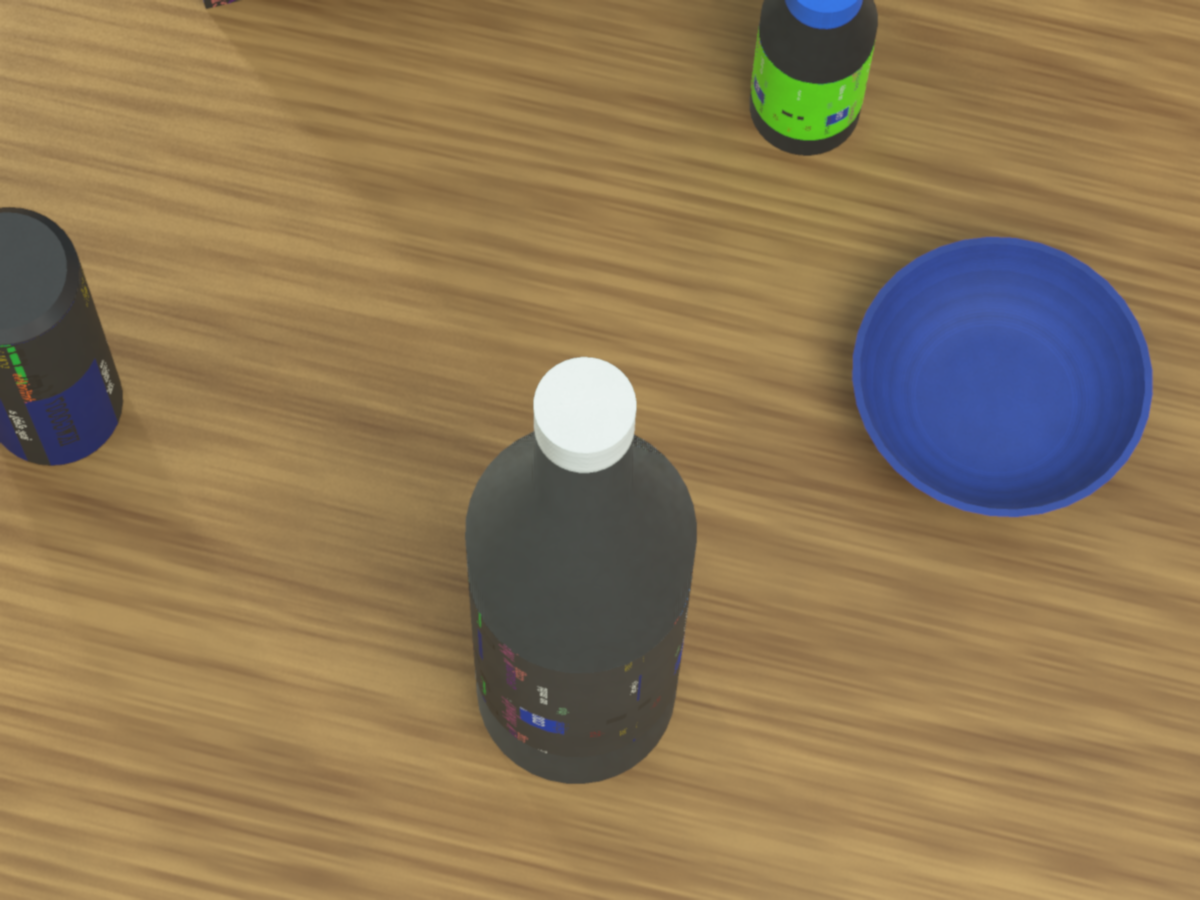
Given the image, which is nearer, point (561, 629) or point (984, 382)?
point (561, 629)

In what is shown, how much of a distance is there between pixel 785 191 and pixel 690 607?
18.0 cm

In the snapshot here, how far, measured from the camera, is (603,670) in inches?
42.64

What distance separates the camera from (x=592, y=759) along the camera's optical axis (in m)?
1.19

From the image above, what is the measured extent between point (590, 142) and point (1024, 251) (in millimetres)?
182

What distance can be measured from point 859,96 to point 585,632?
0.33 m

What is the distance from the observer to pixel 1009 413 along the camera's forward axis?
4.178 ft

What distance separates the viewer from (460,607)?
4.091ft

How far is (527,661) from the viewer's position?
108.5 cm

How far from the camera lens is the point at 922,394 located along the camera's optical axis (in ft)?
4.18

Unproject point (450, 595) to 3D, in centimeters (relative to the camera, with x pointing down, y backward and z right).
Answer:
(5.6, -124.9, -5.7)

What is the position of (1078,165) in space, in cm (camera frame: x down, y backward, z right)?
(-11.5, -131.5, 19.4)

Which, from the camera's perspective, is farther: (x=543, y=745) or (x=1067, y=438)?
(x=1067, y=438)

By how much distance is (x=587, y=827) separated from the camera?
1218 mm

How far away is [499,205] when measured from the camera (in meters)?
1.30

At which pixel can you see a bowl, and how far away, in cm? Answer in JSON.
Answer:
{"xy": [1002, 376], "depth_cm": 127.9}

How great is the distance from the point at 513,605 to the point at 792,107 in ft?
1.03

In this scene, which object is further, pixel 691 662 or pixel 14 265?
pixel 691 662
